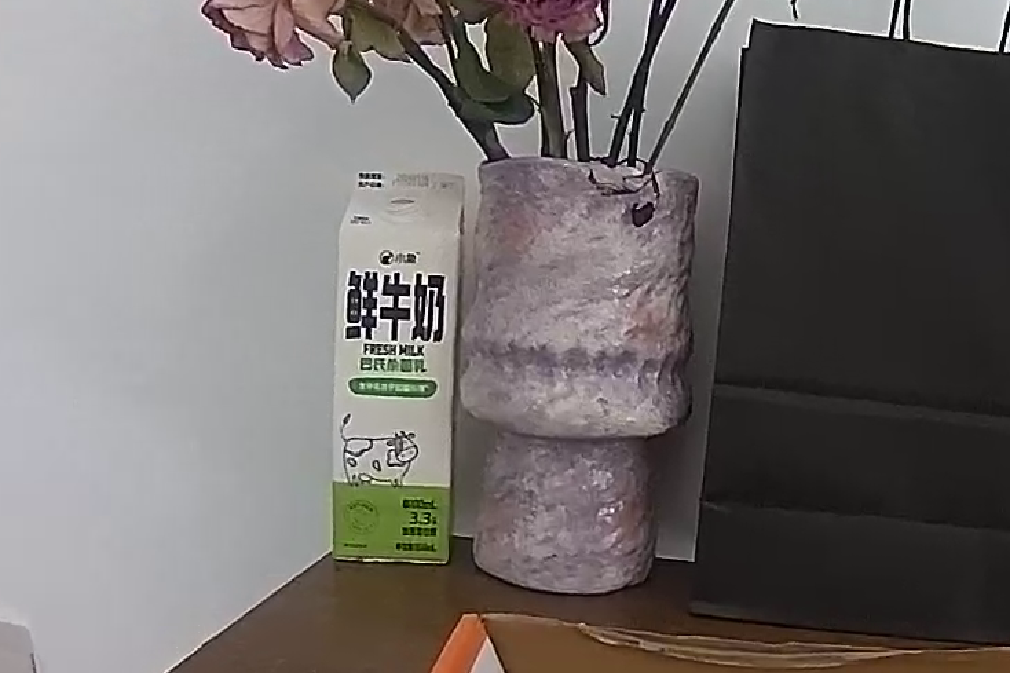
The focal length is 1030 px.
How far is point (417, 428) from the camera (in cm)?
58.7
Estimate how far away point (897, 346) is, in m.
0.53
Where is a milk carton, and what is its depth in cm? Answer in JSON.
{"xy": [398, 230], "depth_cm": 56.7}
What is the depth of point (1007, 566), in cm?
53.6
